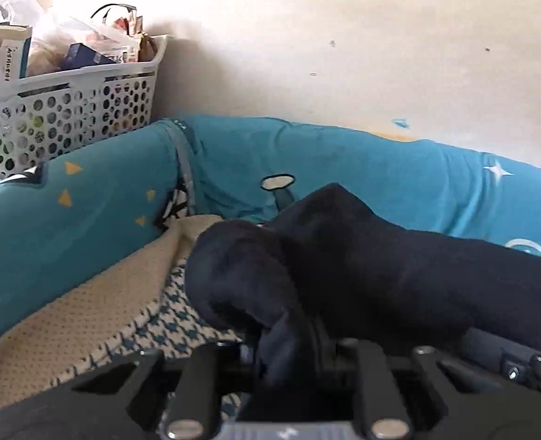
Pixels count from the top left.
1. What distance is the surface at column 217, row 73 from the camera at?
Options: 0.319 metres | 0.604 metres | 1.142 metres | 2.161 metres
0.604 metres
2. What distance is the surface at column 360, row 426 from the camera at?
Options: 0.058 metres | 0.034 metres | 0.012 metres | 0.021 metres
0.058 metres
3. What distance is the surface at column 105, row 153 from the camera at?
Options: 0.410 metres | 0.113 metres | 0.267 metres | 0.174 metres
0.410 metres
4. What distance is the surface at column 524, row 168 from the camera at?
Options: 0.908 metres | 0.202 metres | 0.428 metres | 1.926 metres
0.428 metres
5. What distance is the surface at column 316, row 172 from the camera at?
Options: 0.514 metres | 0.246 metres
0.514 metres
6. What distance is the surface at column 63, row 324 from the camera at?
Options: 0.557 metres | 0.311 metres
0.311 metres
